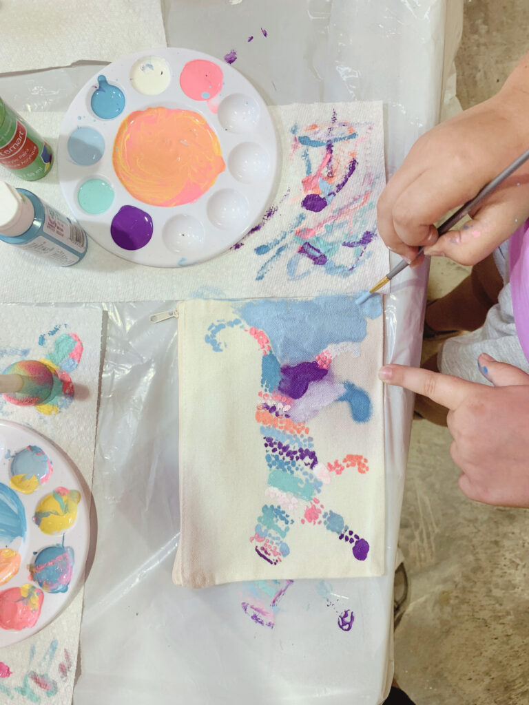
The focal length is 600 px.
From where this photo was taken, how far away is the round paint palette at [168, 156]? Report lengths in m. approximately 0.469 m
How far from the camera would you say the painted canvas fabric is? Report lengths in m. approximately 0.455 m
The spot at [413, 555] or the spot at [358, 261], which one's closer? the spot at [358, 261]
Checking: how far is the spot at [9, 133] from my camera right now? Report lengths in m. approximately 0.429 m
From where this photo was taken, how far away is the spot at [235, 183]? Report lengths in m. approximately 0.468 m
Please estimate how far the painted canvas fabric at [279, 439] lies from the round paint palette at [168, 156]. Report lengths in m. approximately 0.237 m
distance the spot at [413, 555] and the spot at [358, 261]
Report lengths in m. approximately 0.401 m
